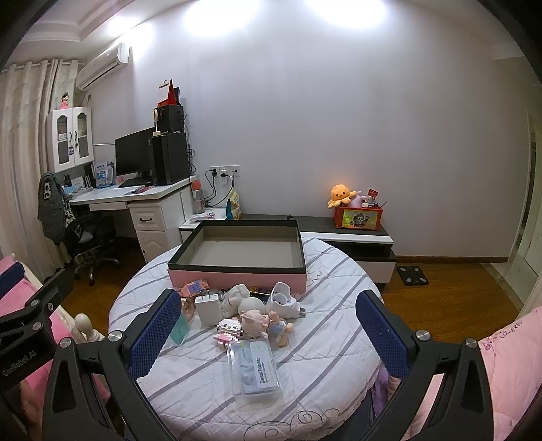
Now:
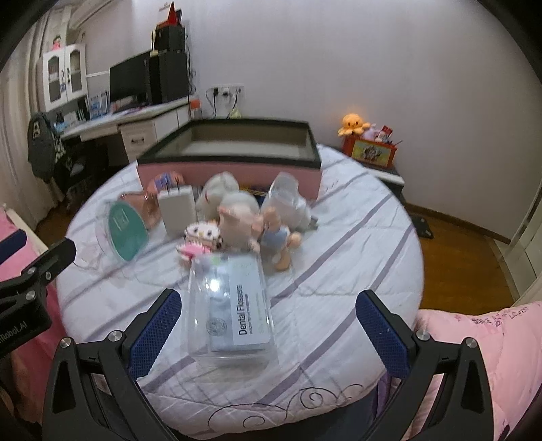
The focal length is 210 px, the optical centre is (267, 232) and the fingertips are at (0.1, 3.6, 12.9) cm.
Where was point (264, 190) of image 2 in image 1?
[267, 292]
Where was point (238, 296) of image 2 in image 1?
[258, 364]
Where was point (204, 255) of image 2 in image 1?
[233, 341]
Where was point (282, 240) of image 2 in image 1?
[281, 329]
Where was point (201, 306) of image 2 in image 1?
[236, 370]
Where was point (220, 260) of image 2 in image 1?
[244, 344]
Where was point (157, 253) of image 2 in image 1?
[198, 339]
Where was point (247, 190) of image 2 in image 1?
[256, 291]
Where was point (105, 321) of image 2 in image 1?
[167, 383]
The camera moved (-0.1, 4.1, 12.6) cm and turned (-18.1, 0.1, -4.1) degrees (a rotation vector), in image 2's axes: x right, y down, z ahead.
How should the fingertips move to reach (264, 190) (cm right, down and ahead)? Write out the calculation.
In image 1: (267, 292)
Lens distortion: small
Without the rotation = (267, 292) rotated by (18.1, -0.1, 4.1) degrees = (265, 224)
Disparity in y = 224 − 190 = 34 px
Pixels from centre = 224 − 232 = -8 px
Depth = (focal length × move down − pixels from centre × move ahead) ÷ disparity = (210 × 4.1 − (-8) × 12.6) ÷ 34 = (861 − (-100.8)) ÷ 34 = 961.8 ÷ 34 = 28.3 cm
Right of the camera = (x − centre x) × depth ÷ focal length = (264 − 267) × 28.3 ÷ 210 = -0.4 cm
Down from the camera = (y − centre y) × depth ÷ focal length = (190 − 232) × 28.3 ÷ 210 = -5.7 cm
Offset = (right, down, depth) − fingertips = (-0.4, -5.7, 28.3) − (0.1, 3.6, 12.9) = (-0.5, -9.3, 15.4) cm
Between the fingers? no
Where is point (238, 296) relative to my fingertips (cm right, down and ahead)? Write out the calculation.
In image 1: (258, 364)
Lens distortion: too large to triangulate
Depth by eye ≈ 14.4 cm
Right of the camera ≈ -2.0 cm
Down from the camera ≈ 4.6 cm
Offset = (right, down, depth) − fingertips = (-2.0, 4.6, 14.4) − (0.1, 3.6, 12.9) = (-2.1, 1.0, 1.5) cm
Between the fingers? maybe
